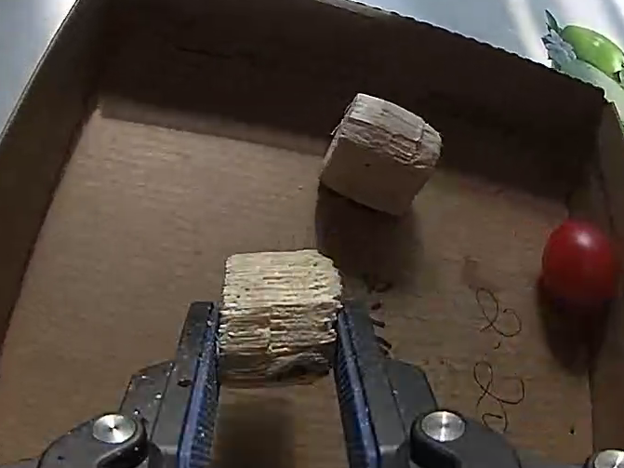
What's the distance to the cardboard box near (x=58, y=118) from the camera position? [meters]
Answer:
approximately 0.165 m
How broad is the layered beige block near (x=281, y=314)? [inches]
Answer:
approximately 0.9 in
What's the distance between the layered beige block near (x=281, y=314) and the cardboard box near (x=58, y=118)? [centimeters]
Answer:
approximately 9.8 cm
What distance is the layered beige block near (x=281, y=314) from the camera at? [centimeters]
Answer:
approximately 11.0 cm
